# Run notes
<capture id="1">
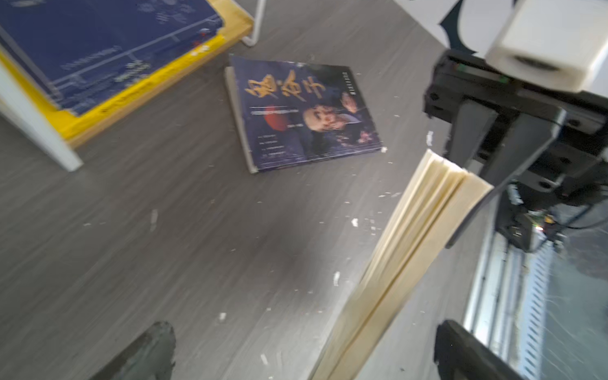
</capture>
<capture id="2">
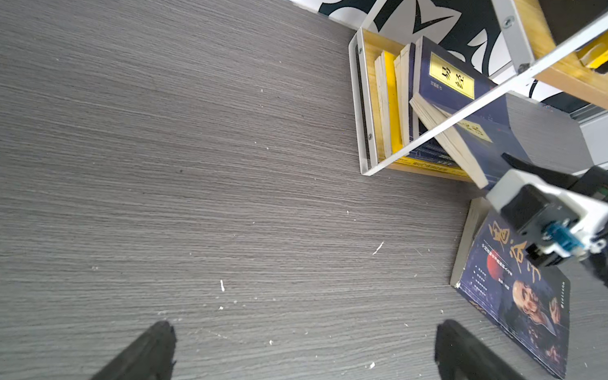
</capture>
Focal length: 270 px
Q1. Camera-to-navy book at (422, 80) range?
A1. 32.4 centimeters.

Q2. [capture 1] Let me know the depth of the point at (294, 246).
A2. 33.0 centimeters.

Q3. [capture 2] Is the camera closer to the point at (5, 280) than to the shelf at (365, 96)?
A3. Yes.

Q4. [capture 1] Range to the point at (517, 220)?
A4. 46.2 centimeters.

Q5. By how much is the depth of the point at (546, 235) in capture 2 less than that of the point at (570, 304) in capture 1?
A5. 23.2 centimeters.

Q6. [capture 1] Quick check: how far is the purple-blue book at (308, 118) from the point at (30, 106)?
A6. 28.6 centimeters.

